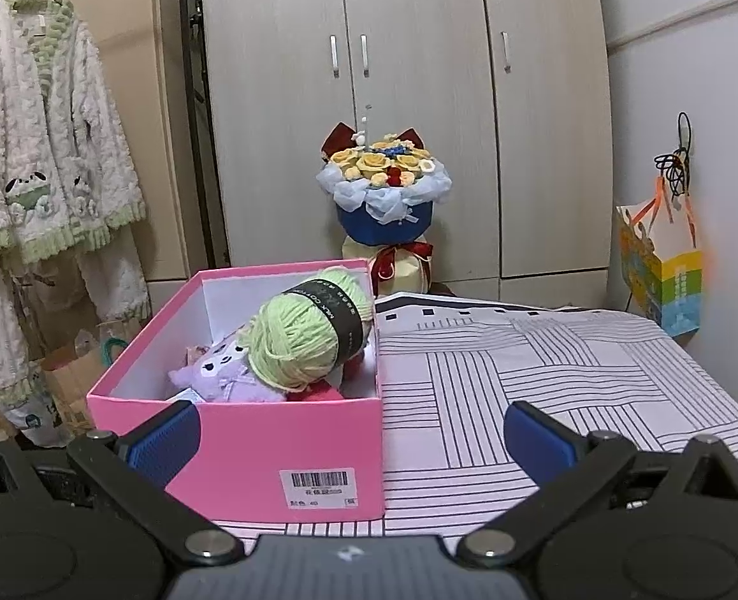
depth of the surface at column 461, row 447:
16 inches
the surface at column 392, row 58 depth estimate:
41 inches
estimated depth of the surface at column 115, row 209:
43 inches
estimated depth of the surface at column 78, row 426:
42 inches
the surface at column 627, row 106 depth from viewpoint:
43 inches
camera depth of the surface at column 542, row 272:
50 inches
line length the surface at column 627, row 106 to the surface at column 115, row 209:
55 inches
